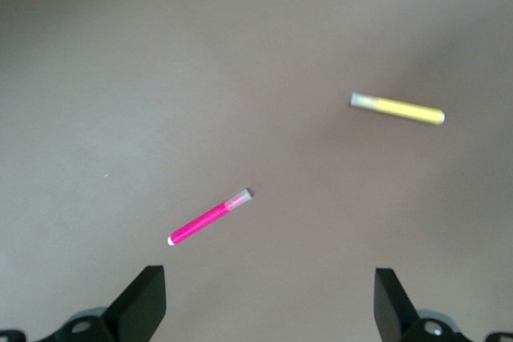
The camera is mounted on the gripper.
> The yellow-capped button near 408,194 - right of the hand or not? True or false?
This image doesn't seem to have a yellow-capped button in it.
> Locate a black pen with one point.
I'd need a view that shows the black pen, and this one doesn't.
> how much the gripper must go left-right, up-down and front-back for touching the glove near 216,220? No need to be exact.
The camera can't see the glove from here.
